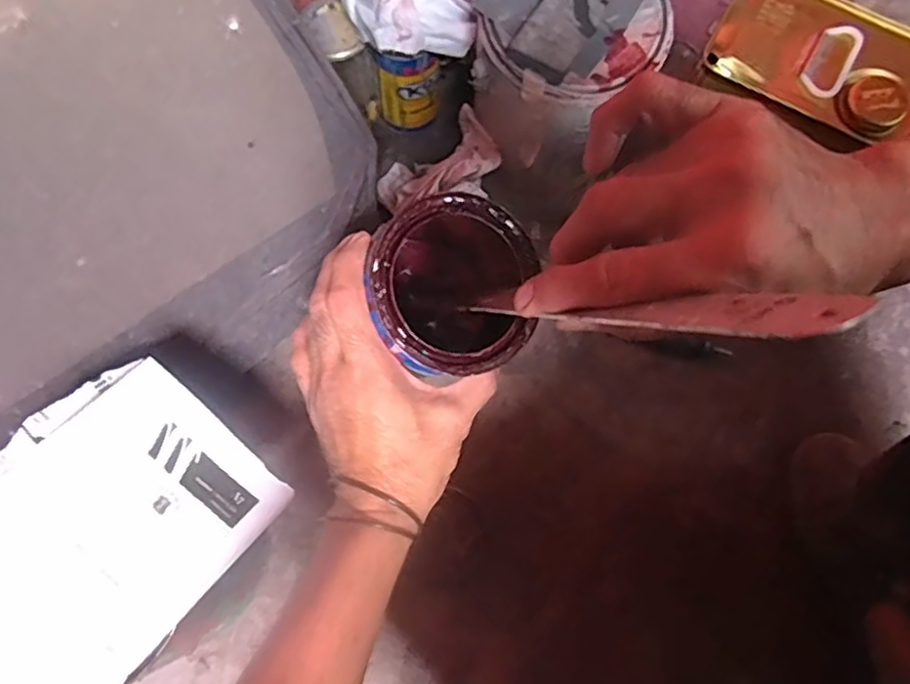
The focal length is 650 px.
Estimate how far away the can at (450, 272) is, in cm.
42.4
